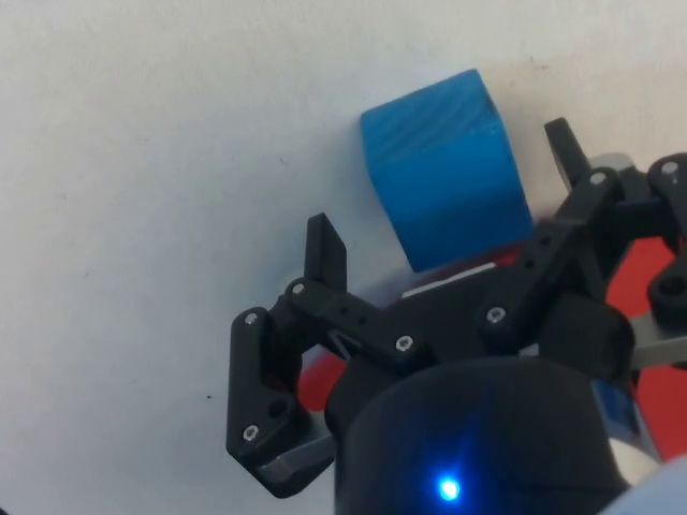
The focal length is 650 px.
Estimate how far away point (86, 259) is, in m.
0.31
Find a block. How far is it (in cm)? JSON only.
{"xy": [448, 165], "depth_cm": 22.5}
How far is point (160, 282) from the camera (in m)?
0.32
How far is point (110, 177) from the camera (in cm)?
28.3
